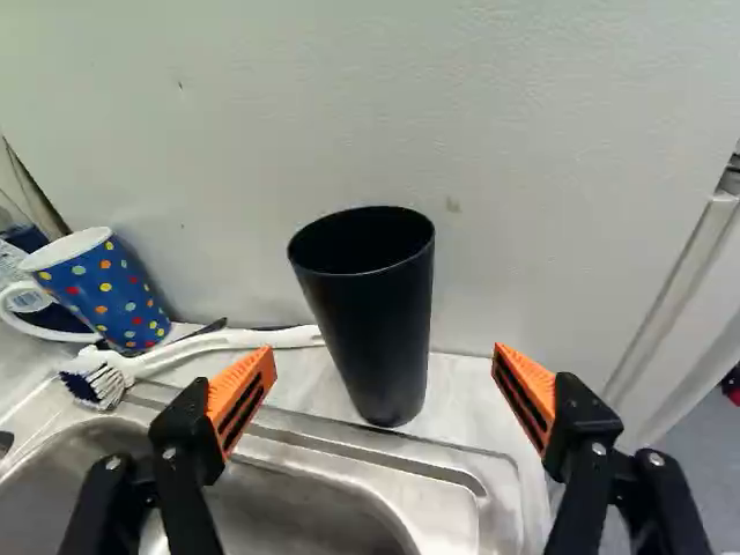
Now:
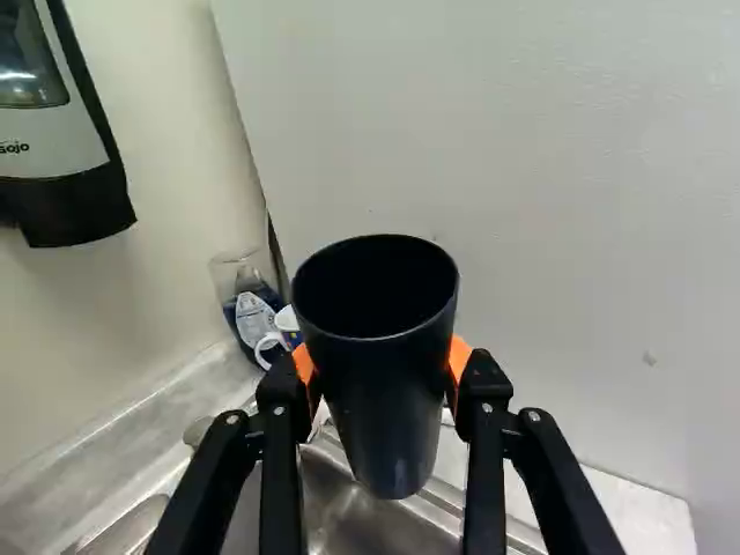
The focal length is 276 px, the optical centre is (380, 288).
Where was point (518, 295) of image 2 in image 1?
[305, 153]
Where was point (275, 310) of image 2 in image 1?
[28, 250]
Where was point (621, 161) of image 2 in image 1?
out of view
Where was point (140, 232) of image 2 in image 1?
out of view
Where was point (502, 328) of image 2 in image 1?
[306, 209]
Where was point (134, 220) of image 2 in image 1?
out of view
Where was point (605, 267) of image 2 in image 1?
[379, 79]
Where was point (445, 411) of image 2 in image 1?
[282, 332]
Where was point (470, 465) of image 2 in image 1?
on the gripper
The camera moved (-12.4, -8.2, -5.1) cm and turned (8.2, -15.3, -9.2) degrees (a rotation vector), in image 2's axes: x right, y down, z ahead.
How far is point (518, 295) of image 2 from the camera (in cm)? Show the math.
Same point in image 1: (305, 153)
Lens distortion: small
With the camera's turn undone = (305, 153) rotated by (-8.2, 15.3, 9.2) degrees = (400, 198)
Disparity in x = 400 − 518 = -118 px
Pixels from centre = 400 − 380 = 20 px
Depth = (focal length × move right − pixels from centre × move ahead) / disparity = (276 × (-12.4) − 20 × (-5.1)) / (-118) = (-3422.4 − (-102)) / (-118) = -3320.4 / (-118) = 28.1 cm
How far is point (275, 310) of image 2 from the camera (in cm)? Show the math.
Same point in image 1: (28, 250)
Lens distortion: too large to triangulate
Depth by eye ≈ 44.7 cm
